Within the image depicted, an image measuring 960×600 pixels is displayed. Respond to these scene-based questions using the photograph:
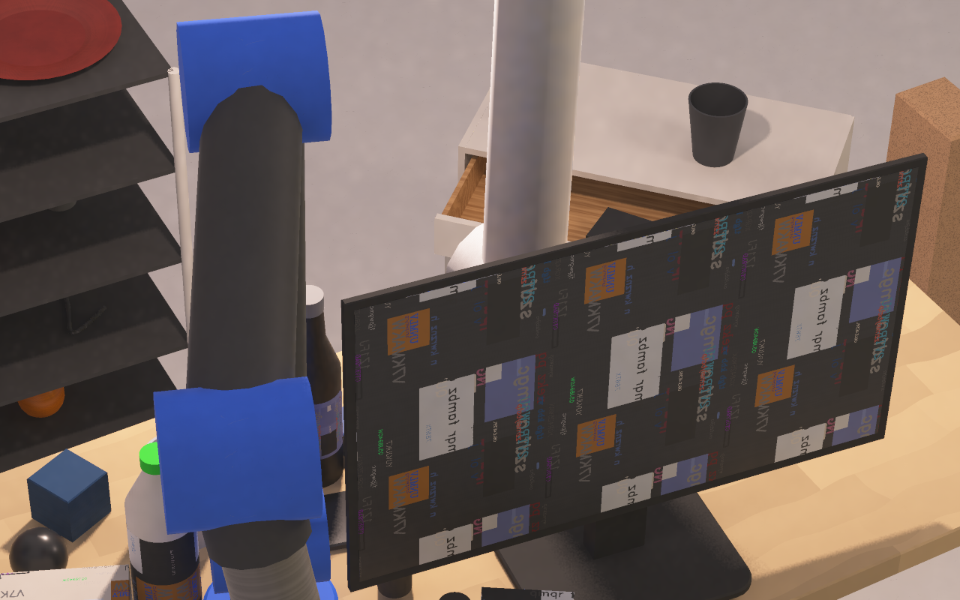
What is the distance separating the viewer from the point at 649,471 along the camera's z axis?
2.53m

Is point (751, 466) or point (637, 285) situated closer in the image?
point (637, 285)

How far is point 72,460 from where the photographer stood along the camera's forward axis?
262.5cm

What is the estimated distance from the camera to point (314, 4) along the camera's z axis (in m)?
5.02

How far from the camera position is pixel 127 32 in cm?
354.0

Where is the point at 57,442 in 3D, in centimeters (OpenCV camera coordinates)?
(-61.3, 20.6, 384.4)

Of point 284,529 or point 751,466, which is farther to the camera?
point 751,466

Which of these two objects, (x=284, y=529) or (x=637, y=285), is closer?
(x=284, y=529)

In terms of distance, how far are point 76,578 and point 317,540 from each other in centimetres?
24.0

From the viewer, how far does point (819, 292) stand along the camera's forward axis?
2471 millimetres

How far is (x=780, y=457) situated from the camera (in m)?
2.60

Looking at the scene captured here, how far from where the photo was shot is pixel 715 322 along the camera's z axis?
8.002ft

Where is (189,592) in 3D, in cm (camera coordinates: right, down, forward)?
(-27.4, 27.7, 250.5)

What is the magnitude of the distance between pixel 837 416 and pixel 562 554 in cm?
30.1

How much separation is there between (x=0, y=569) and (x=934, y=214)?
1615 millimetres

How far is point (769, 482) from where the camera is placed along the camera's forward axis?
2697 millimetres

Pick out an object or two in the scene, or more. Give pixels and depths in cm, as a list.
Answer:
- cube (69,495): 258.7 cm
- monitor (623,388): 244.5 cm

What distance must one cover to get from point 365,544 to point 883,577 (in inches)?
21.40
